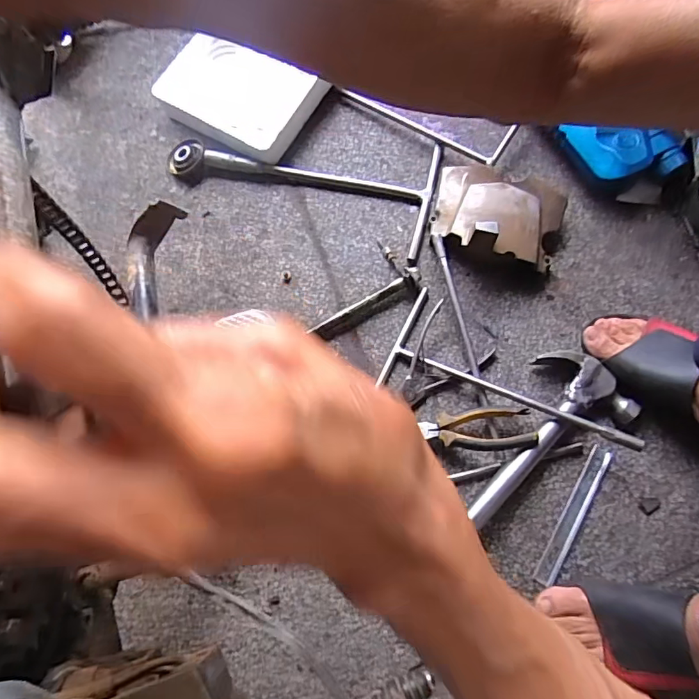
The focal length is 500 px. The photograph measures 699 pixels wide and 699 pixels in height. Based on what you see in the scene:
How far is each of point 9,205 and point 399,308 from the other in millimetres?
449

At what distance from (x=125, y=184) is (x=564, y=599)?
0.76 meters

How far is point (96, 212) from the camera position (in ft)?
2.30

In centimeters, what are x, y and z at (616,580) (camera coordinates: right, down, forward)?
(28.9, 25.0, 53.7)

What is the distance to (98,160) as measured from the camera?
74.3 centimetres

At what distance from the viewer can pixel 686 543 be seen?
0.55 metres

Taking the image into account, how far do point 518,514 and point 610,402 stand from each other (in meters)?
0.17

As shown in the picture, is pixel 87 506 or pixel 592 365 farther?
pixel 592 365

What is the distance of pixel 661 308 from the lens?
2.092ft

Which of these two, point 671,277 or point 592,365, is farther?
point 671,277

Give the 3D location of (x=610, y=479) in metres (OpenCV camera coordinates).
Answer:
(0.301, 0.149, 0.573)

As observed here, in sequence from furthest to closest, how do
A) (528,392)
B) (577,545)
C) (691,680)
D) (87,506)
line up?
(528,392)
(577,545)
(691,680)
(87,506)

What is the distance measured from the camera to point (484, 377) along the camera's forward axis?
60.7 cm

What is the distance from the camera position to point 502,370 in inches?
24.11

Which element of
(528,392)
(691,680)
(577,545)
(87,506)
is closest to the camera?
(87,506)

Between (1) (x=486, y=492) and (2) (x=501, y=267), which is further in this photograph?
(2) (x=501, y=267)

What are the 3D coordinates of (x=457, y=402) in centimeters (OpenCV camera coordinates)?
(13.1, 6.5, 60.1)

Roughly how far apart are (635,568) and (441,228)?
1.476 feet

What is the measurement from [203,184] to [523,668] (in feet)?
2.29

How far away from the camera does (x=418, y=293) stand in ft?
2.10

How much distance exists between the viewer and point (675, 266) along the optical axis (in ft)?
2.17

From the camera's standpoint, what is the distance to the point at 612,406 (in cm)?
58.1

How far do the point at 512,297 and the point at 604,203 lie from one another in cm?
19.9
